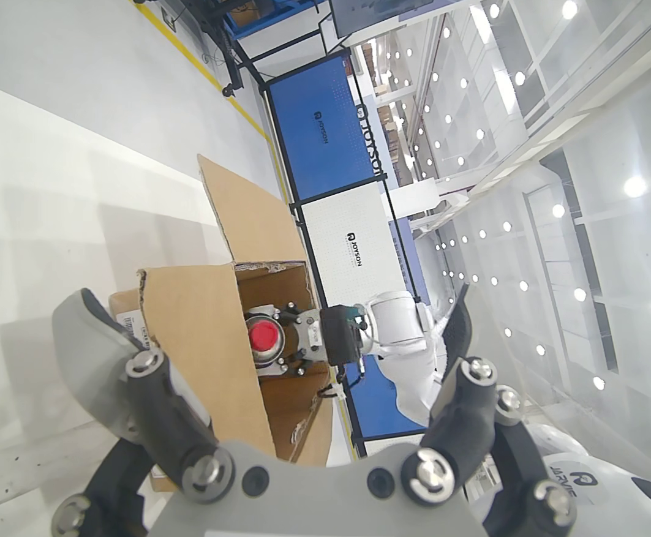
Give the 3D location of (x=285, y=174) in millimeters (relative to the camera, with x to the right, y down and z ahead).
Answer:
(-480, -1110, 3486)

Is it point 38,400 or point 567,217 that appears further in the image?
point 567,217

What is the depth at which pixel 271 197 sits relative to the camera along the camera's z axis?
48.2cm

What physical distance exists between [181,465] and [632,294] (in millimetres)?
5340

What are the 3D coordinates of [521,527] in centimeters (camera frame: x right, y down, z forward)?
(4.3, 5.6, 5.8)

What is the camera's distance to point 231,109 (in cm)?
254.5

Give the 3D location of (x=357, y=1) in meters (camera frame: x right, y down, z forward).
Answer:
(0.234, -1.948, 2.086)

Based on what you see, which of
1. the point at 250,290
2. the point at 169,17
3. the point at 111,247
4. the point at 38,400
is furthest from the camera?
the point at 169,17

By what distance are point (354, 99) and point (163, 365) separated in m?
3.79

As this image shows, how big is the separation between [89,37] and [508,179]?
5.73m

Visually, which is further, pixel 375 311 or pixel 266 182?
pixel 266 182

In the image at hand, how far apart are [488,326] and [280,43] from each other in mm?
3634

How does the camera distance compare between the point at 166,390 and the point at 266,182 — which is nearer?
the point at 166,390

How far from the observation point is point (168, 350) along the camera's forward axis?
7.02 inches

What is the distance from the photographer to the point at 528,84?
404.7 centimetres

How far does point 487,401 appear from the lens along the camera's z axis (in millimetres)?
73

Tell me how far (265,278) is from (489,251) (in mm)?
6802

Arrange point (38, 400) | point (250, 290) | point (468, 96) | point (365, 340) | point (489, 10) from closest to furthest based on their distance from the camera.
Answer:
point (38, 400) → point (365, 340) → point (250, 290) → point (489, 10) → point (468, 96)

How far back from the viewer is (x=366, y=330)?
0.42m

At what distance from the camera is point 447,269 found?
21.695 ft

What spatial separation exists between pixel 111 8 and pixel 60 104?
2.586 ft

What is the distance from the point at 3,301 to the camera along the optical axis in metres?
0.22

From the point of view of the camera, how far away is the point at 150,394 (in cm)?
7.0
